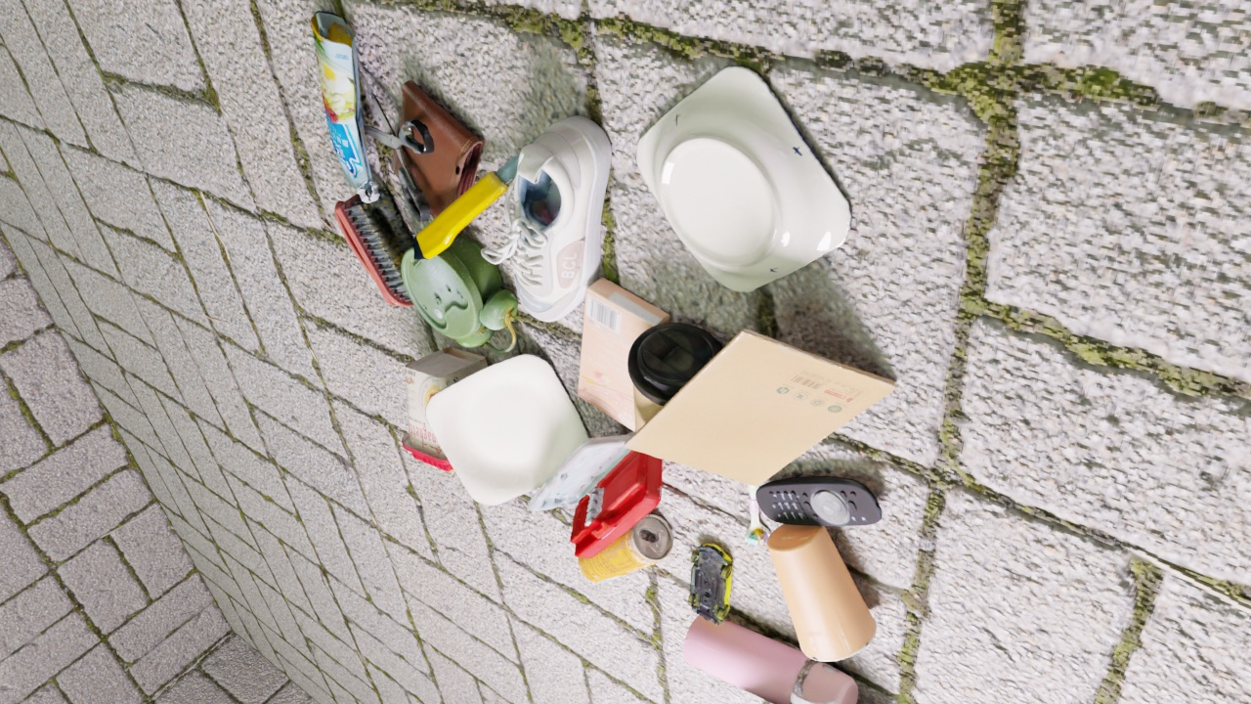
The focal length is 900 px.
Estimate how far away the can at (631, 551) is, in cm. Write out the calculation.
Edge pixels: (585, 577), (670, 525)
True size parallel to the image plane ≈ 12.0 cm
Size in pixels = √((670 − 585)² + (577 − 525)²) = 100 px
Depth = focal length × true size ÷ size in pixels = 900 × 12.0 ÷ 100 = 108.0 cm
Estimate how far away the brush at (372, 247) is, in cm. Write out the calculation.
Edge pixels: (353, 195), (411, 306)
True size parallel to the image plane ≈ 14.8 cm
Size in pixels = √((411 − 353)² + (306 − 195)²) = 125 px
Depth = focal length × true size ÷ size in pixels = 900 × 14.8 ÷ 125 = 106.6 cm
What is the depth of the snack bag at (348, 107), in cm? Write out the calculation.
Edge pixels: (331, 13), (362, 202)
True size parallel to the image plane ≈ 20.6 cm
Size in pixels = √((362 − 331)² + (202 − 13)²) = 192 px
Depth = focal length × true size ÷ size in pixels = 900 × 20.6 ÷ 192 = 96.6 cm
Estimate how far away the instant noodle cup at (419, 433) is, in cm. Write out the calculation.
Edge pixels: (453, 347), (415, 458)
True size parallel to the image plane ≈ 14.6 cm
Size in pixels = √((453 − 415)² + (458 − 347)²) = 117 px
Depth = focal length × true size ÷ size in pixels = 900 × 14.6 ÷ 117 = 112.3 cm
